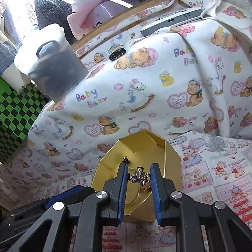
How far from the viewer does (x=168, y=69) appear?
0.504 ft

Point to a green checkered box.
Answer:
[3,118]

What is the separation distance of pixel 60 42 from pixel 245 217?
1.071ft

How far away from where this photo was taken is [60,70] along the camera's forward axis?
181mm

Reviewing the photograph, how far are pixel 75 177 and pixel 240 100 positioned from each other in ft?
1.173

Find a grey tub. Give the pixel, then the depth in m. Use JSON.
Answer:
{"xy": [55, 67], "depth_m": 0.175}

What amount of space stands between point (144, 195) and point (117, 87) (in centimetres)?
13.9

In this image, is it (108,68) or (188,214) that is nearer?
(188,214)

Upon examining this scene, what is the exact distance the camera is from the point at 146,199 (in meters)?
0.121

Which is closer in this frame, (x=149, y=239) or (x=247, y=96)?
(x=149, y=239)

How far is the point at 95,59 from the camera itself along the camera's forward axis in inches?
9.68

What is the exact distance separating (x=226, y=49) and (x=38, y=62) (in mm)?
247

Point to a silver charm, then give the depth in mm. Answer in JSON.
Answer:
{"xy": [139, 177], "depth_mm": 126}

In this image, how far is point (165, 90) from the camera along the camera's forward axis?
167 millimetres

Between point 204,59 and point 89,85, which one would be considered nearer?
point 204,59

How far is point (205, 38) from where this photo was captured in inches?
4.64

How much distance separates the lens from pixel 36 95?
0.910ft

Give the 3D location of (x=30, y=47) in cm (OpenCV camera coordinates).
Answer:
(-13.6, -10.9, 14.4)

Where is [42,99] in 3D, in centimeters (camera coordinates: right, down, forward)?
(-19.7, -6.2, 29.3)

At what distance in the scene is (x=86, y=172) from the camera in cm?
28.3
